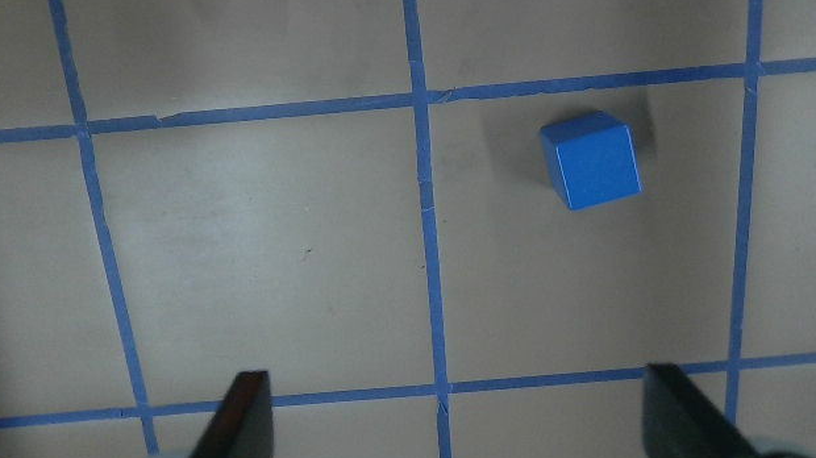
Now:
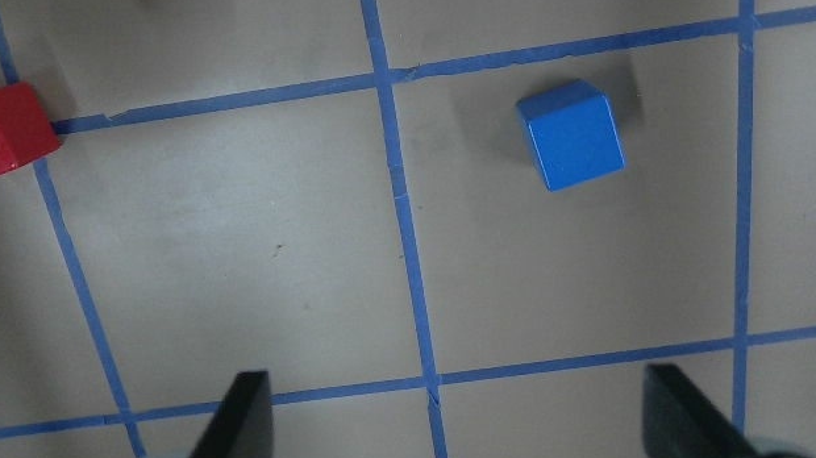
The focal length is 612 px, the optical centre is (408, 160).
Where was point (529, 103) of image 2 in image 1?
[553, 129]
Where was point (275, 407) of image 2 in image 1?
[286, 408]
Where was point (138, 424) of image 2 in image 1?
[154, 419]
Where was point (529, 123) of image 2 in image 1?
[557, 146]
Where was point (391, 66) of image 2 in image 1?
[428, 88]
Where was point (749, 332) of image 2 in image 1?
[742, 356]
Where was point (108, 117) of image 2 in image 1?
[159, 119]
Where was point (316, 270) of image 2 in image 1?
[342, 275]
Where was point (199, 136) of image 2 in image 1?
[243, 141]
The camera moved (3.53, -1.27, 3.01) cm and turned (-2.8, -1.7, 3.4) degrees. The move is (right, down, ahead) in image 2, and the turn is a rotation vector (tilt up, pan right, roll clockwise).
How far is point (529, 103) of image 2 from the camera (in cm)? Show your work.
In image 1: (553, 129)
Lens distortion: small
Without the rotation = (553, 129) rotated by (2.8, 1.7, -3.4) degrees = (570, 89)
Parallax in x = 570 - 529 = 41 px
Pixels from centre = 570 - 408 = 162 px
Depth = (focal length * move right - pixels from centre * move ahead) / parallax = (612 * 3.53 - 162 * 3.01) / 41 = (2160.36 - 487.62) / 41 = 1672.74 / 41 = 40.8 cm
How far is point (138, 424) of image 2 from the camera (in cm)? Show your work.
In image 1: (154, 419)
Lens distortion: small
Without the rotation = (154, 419) rotated by (2.8, 1.7, -3.4) degrees = (194, 395)
Parallax in x = 194 - 138 = 56 px
Pixels from centre = 194 - 408 = -214 px
Depth = (focal length * move right - pixels from centre * move ahead) / parallax = (612 * 3.53 - (-214) * 3.01) / 56 = (2160.36 - (-644.14)) / 56 = 2804.5 / 56 = 50.1 cm
